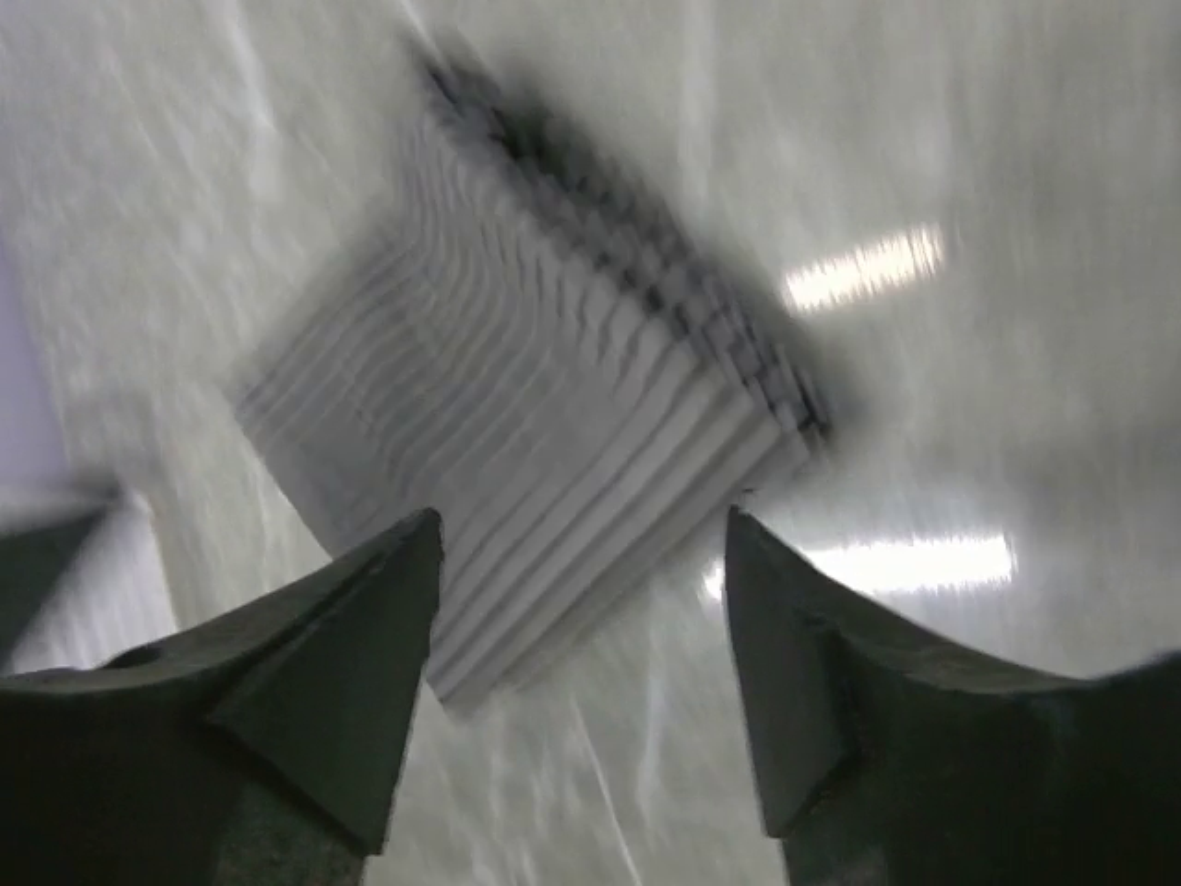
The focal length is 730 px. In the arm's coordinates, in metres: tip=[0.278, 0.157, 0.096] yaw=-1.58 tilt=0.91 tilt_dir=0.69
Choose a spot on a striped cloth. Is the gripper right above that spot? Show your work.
Striped cloth: pixel (523, 360)
Where the gripper would land: (769, 455)
Gap right in the picture ≈ -0.091 m
Gap up in the picture ≈ 0.021 m
Picture right, in the arm's axes = (cos(yaw), sin(yaw)) = (cos(-1.58), sin(-1.58)) = (-0.009, -1.000)
Picture up, in the arm's axes = (-sin(yaw), cos(yaw)) = (1.000, -0.009)
Move = gap right × picture right + gap up × picture up = -0.091 × (-0.009, -1.000) + 0.021 × (1.000, -0.009) = (0.022, 0.091) m
New position = tip + move = (0.278, 0.157) + (0.022, 0.091) = (0.300, 0.248) m
Distance to move = √(0.022² + 0.091²) = 0.094 m
Lined up (within 0.02 m)? 0.094 ≥ 0.02, so no
